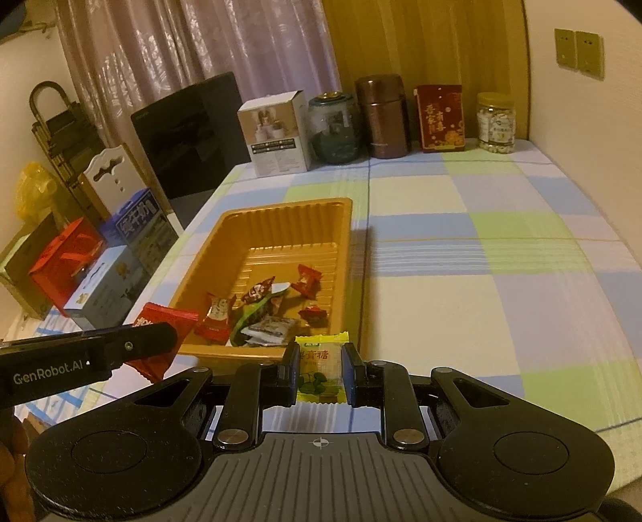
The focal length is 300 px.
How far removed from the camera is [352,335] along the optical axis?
1.097ft

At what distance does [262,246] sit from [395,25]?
0.604 metres

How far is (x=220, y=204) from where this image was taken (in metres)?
0.658

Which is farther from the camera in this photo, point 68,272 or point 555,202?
point 68,272

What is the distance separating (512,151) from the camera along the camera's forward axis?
57.9cm

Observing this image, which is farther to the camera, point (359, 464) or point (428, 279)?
point (428, 279)

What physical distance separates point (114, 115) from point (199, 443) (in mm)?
2321

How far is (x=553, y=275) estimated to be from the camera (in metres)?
0.315

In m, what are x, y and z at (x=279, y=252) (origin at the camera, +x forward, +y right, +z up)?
(0.476, -0.063, 0.041)

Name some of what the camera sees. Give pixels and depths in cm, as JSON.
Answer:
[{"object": "yellow candy wrapper", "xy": [321, 370], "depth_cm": 13.1}, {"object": "orange tray", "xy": [224, 229], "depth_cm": 45.8}]

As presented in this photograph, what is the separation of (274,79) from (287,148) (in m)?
1.059

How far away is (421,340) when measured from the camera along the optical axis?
1.007ft

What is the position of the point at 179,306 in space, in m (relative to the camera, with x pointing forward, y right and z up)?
(0.340, -0.172, -0.034)

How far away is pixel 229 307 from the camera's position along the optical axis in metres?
0.374

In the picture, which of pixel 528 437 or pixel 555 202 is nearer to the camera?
pixel 528 437

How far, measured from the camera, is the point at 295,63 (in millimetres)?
1263

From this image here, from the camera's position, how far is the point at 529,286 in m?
0.315

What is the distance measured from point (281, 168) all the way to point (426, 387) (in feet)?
2.241
